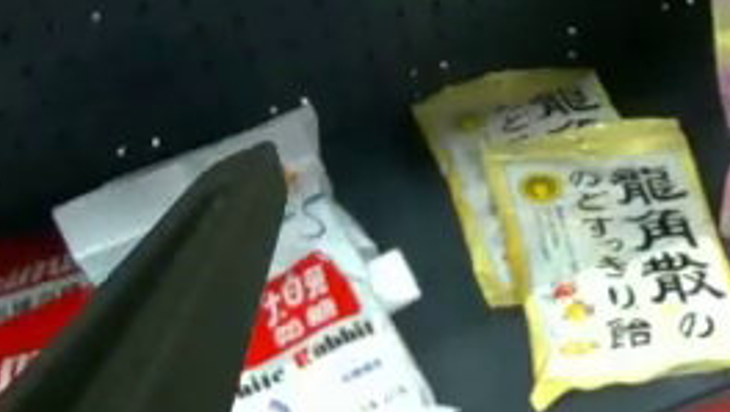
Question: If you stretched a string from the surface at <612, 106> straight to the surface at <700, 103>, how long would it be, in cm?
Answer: About 6.3 centimetres

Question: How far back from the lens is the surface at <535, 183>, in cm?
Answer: About 54.3 centimetres

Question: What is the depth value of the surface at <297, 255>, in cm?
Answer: About 51.0 centimetres

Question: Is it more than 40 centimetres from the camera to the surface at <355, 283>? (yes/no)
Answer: Yes

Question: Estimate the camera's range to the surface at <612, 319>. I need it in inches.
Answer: About 18.7 inches

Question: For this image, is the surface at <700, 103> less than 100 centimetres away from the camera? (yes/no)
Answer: Yes

